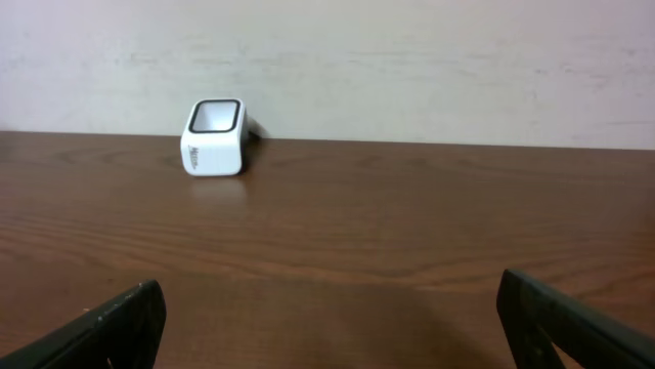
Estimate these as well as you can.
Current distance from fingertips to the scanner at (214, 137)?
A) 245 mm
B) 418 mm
B
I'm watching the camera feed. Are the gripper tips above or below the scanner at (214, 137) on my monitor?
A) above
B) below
B
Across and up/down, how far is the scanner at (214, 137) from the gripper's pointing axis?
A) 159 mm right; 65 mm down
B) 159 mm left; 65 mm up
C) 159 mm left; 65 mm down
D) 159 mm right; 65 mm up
C
